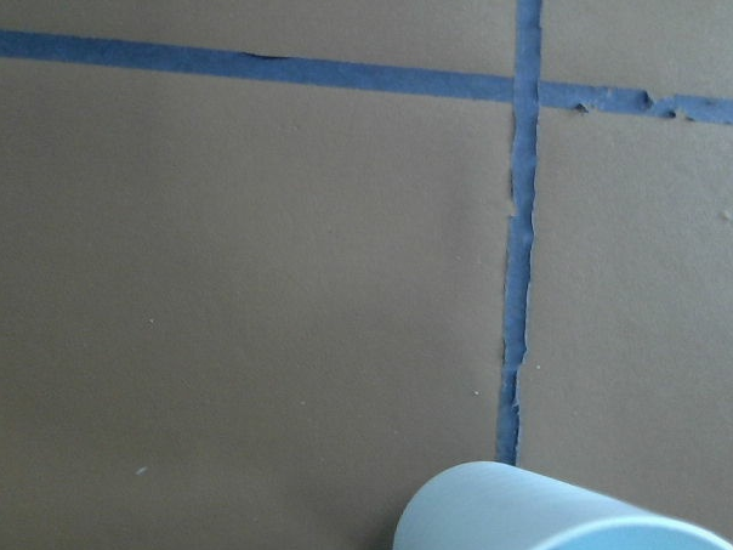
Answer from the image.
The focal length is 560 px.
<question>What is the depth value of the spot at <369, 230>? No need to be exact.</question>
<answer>approximately 20 centimetres</answer>
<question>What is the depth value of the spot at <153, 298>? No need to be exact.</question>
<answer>approximately 19 centimetres</answer>
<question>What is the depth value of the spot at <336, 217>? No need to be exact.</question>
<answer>approximately 20 centimetres</answer>
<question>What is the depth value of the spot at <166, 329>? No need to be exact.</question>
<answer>approximately 19 centimetres</answer>
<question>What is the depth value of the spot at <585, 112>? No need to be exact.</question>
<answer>approximately 21 centimetres</answer>
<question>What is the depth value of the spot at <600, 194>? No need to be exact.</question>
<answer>approximately 21 centimetres</answer>
